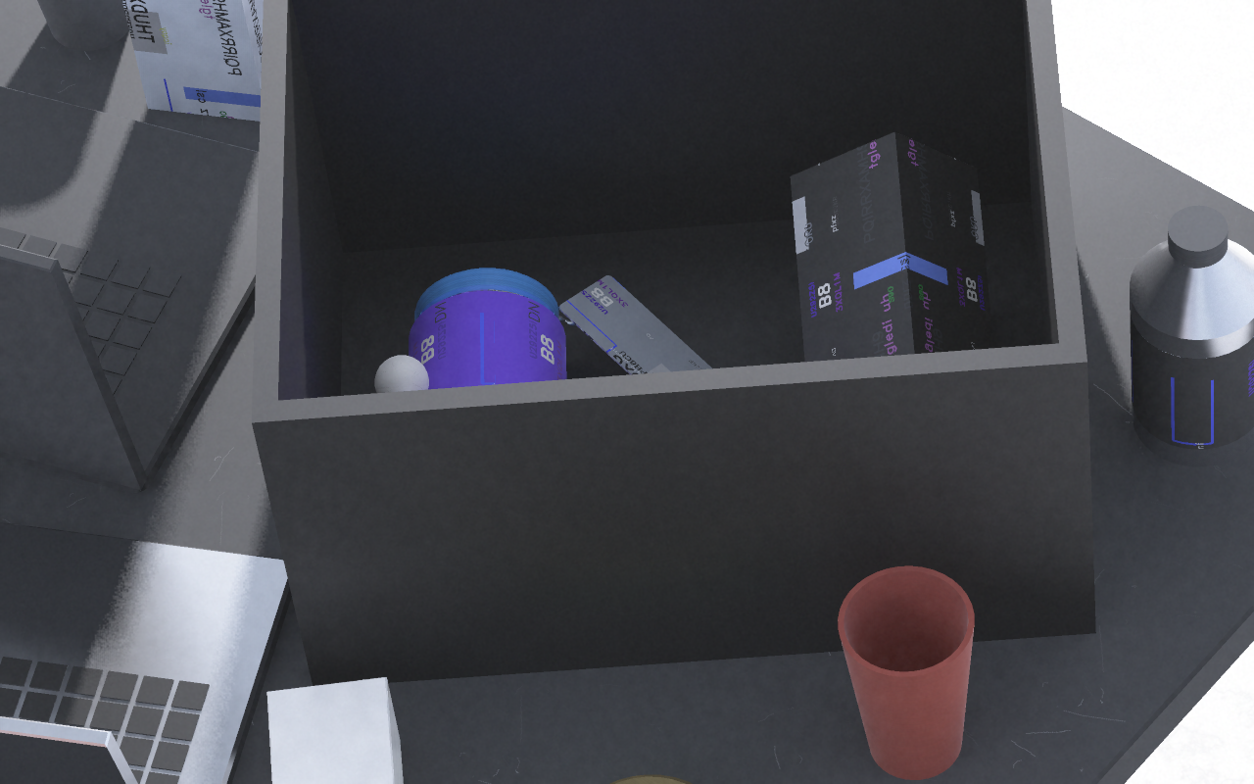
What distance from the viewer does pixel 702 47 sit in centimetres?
274.9

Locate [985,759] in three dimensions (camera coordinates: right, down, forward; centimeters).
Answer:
(17.9, 18.3, 263.2)

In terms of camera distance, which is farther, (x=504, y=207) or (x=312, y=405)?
(x=504, y=207)

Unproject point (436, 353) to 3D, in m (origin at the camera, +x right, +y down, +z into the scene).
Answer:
(-0.098, -0.020, 2.724)

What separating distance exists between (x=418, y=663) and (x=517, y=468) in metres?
0.169

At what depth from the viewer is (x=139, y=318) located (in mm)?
2843

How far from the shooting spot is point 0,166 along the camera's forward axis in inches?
115.03

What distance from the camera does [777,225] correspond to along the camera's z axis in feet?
9.373

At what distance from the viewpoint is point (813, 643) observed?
105.32 inches

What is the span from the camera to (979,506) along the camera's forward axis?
8.493 ft

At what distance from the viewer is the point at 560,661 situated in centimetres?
268.3

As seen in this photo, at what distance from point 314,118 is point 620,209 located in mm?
180

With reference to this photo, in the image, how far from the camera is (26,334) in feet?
8.750

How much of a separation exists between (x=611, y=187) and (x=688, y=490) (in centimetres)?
30.8

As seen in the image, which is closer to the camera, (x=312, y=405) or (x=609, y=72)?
(x=312, y=405)

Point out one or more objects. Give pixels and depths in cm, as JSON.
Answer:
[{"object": "ball", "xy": [401, 375], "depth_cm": 269.6}]

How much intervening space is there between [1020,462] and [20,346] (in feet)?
1.697
